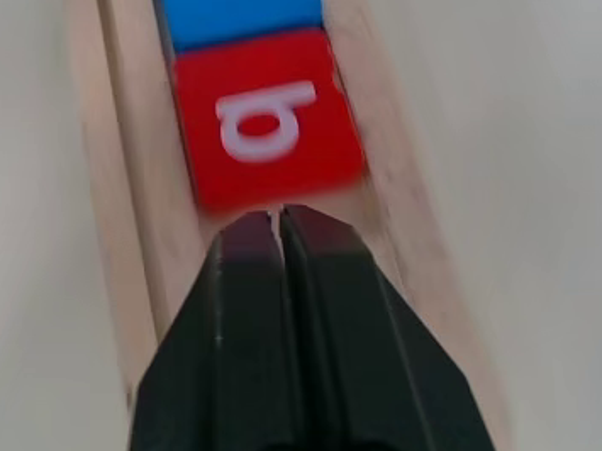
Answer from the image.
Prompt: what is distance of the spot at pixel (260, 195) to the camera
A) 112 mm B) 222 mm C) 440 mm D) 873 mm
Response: A

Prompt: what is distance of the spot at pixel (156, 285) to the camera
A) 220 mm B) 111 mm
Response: B

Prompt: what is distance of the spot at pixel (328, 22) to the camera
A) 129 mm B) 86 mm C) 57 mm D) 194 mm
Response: A

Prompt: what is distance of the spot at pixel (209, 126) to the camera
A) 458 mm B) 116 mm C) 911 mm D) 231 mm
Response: B

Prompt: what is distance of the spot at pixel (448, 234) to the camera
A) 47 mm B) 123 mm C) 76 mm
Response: B

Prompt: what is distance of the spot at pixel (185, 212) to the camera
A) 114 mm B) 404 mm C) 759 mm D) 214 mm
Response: A

